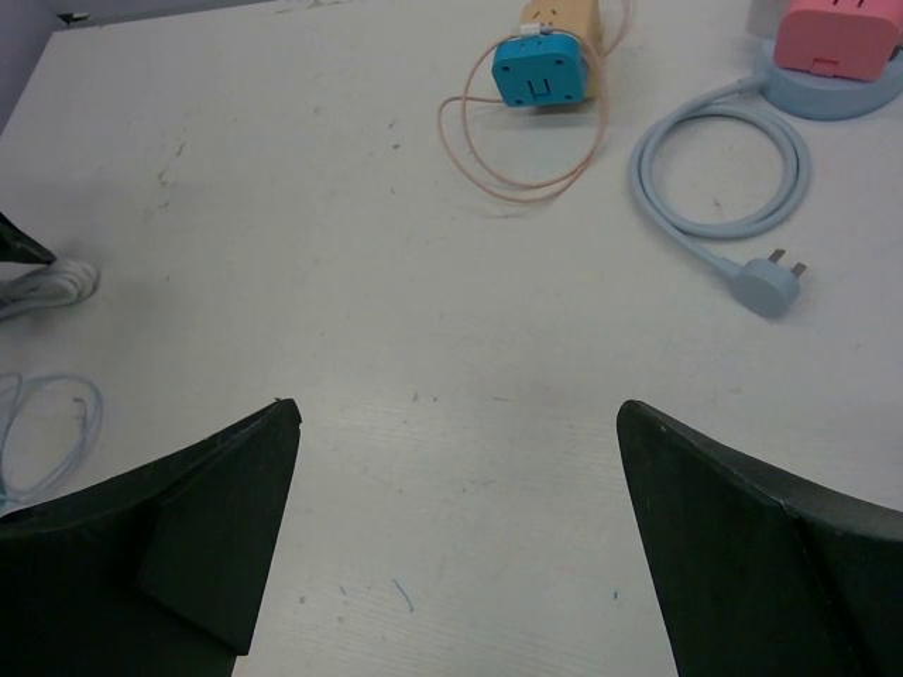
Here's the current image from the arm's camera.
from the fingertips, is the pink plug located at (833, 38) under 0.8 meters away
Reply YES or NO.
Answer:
YES
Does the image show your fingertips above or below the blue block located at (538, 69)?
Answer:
below
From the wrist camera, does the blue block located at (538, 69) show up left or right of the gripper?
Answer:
right
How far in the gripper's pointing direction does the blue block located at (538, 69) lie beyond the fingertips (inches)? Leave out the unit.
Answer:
12.9
